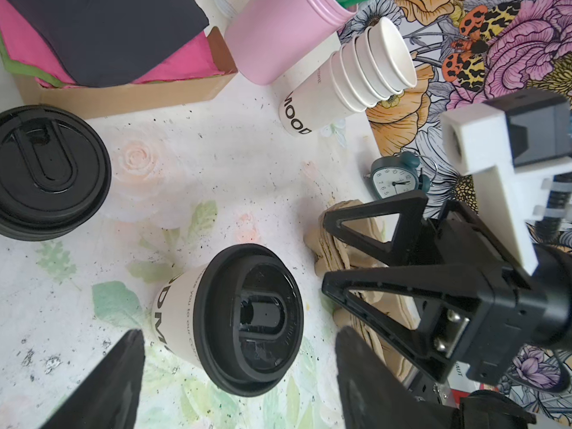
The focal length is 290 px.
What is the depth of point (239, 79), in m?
0.418
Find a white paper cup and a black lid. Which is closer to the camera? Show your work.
White paper cup: pixel (392, 55), depth ≈ 33.6 cm
Black lid: pixel (37, 163), depth ≈ 19.2 cm
Depths: 19.2 < 33.6
Answer: black lid
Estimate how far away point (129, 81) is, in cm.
24.7
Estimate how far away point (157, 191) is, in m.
0.289
